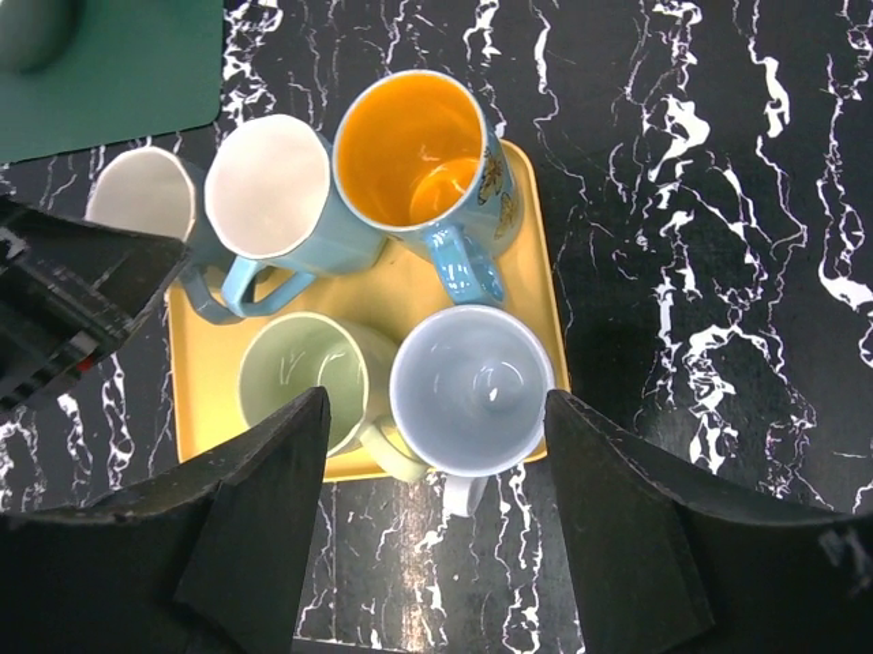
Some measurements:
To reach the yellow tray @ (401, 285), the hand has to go left.
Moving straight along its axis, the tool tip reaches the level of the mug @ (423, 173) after 9.5 in.
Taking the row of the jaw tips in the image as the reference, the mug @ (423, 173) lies above it.
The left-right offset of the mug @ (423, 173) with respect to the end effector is 0.4 in left.
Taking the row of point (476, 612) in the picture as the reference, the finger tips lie above it.
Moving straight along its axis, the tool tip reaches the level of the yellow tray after 7.7 in.
